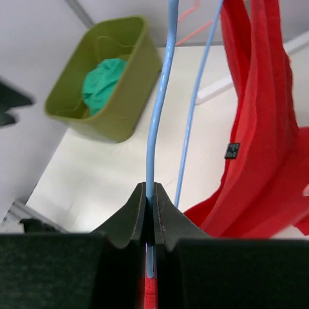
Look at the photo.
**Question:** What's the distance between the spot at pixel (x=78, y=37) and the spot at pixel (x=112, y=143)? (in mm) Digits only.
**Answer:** 491

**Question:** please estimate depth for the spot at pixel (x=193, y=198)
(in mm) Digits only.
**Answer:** 614

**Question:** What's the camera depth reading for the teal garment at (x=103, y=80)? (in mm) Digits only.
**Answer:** 783

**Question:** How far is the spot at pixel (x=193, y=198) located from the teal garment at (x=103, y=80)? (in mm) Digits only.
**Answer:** 455

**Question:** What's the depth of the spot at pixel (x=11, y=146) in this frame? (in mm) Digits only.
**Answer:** 861

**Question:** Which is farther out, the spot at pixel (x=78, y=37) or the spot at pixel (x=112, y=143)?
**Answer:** spot at pixel (x=78, y=37)

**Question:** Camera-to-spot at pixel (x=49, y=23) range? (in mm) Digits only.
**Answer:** 881

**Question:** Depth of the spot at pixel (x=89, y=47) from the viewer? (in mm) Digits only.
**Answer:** 887

